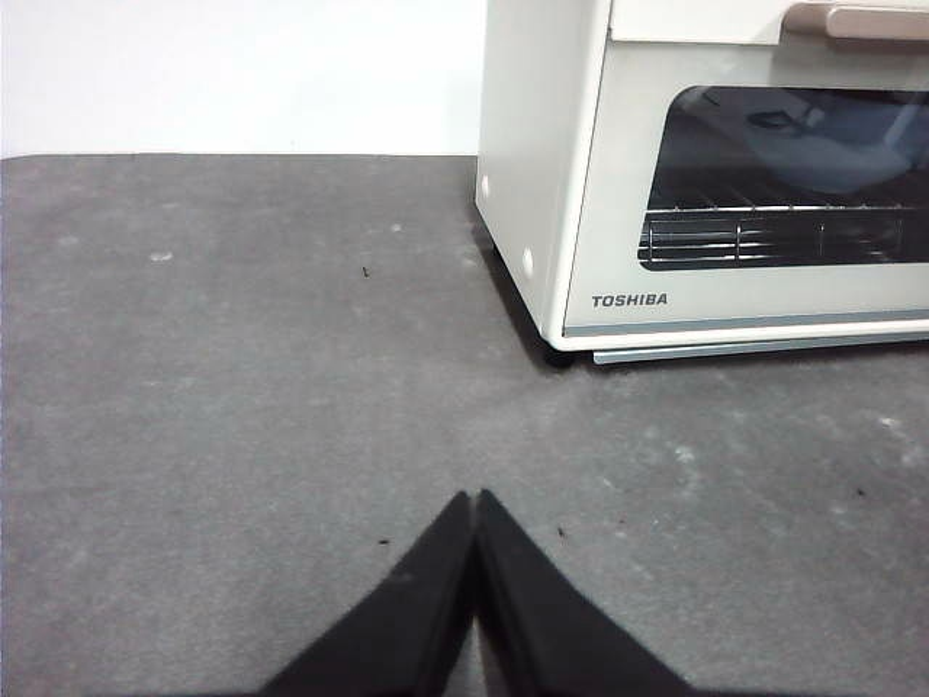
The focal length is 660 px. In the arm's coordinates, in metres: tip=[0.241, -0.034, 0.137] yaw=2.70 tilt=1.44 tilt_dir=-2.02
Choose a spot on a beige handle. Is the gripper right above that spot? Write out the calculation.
Beige handle: at (865, 29)
Where the gripper would land: below the image
Error right in the image ~ 0.147 m
Error up in the image ~ 0.188 m
Image right, in the arm's axes = (cos(yaw), sin(yaw)) = (cos(2.70), sin(2.70)) = (-0.904, 0.427)
Image up, in the arm's axes = (-sin(yaw), cos(yaw)) = (-0.427, -0.904)
Move = error right * image right + error up * image up = 0.147 * (-0.904, 0.427) + 0.188 * (-0.427, -0.904) = (-0.213, -0.107) m
Target = tip + move = (0.241, -0.034) + (-0.213, -0.107) = (0.028, -0.141) m
Length of the move = sqrt((-0.213)**2 + (-0.107)**2) = 0.238 m
Lined up (within 0.02 m)? 0.238 >= 0.02, so no
